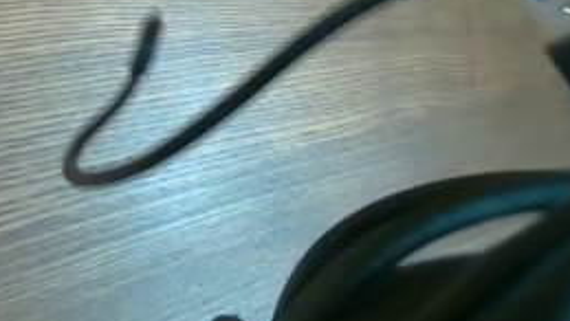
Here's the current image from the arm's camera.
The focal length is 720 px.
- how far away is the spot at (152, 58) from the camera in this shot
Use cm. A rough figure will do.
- Approx. 30cm
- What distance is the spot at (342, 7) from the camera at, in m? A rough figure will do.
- Approx. 0.38m
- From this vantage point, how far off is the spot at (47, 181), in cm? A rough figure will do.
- Approx. 26cm
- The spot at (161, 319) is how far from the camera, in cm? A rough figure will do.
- Approx. 30cm
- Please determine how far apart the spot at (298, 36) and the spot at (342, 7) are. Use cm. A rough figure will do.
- Approx. 3cm
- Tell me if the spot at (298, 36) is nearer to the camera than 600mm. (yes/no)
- Yes
